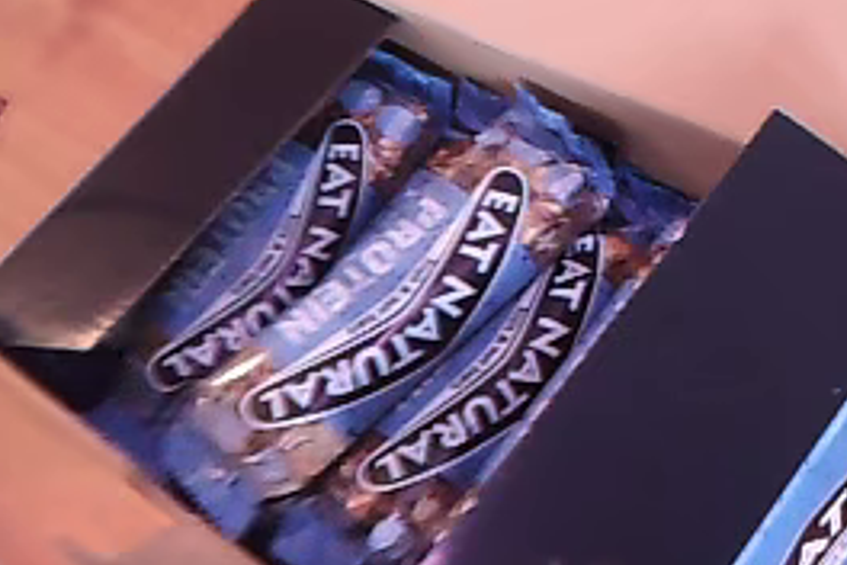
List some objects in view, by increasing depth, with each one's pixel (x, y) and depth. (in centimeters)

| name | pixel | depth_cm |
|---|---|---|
| blue snack bar | [495, 207] | 37.0 |
| blue snack bar | [287, 226] | 40.1 |

